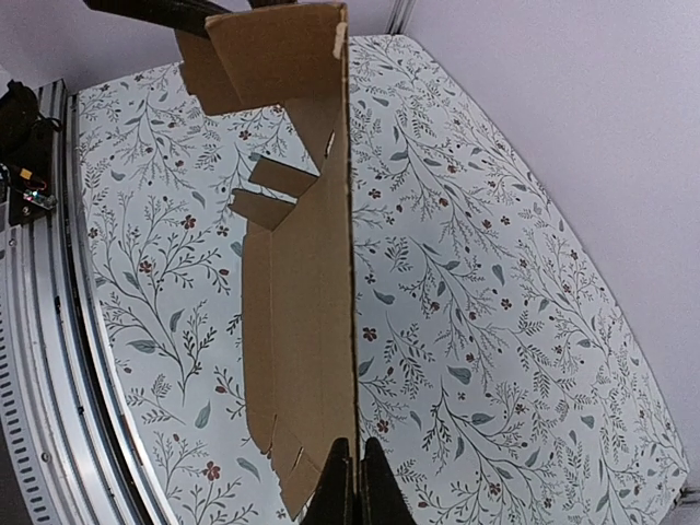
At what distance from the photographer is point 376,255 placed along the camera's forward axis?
465mm

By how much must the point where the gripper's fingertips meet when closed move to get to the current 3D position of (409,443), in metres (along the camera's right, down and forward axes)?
(0.062, 0.147, 0.277)

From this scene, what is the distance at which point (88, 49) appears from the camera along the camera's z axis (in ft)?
1.552

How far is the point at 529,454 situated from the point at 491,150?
499 millimetres

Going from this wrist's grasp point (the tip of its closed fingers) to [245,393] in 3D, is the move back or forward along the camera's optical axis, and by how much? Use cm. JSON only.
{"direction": "forward", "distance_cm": 25.0}

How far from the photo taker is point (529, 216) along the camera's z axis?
0.569m

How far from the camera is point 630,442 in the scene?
0.421 m

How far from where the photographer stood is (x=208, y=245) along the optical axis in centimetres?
42.1

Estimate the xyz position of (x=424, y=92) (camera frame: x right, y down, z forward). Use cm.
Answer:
(14.0, -32.0, 65.4)

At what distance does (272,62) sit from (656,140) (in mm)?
560

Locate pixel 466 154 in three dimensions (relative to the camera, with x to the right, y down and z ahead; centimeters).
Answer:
(19.5, -17.9, 59.6)

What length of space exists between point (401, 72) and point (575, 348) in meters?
0.585

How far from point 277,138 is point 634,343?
0.680 metres

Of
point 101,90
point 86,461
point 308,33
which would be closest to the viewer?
point 308,33

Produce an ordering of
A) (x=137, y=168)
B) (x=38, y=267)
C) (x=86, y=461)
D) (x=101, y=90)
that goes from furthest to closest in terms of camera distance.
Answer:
(x=101, y=90), (x=137, y=168), (x=38, y=267), (x=86, y=461)

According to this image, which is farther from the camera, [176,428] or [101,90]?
[101,90]

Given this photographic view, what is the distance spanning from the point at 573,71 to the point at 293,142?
0.464 metres

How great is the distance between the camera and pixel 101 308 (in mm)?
354

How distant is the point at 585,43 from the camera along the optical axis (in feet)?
1.421

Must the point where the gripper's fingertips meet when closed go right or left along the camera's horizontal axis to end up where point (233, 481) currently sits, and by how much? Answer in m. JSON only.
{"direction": "left", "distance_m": 0.118}

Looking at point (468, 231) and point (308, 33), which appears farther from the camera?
point (468, 231)

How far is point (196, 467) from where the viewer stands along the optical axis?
0.310 metres

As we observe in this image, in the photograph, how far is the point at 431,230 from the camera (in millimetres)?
505

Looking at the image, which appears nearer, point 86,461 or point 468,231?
point 86,461

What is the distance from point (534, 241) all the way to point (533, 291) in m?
0.092

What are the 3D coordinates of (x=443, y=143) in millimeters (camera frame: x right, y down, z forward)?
(155, -196, 596)

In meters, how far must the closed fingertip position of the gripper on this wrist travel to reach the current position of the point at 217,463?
0.301
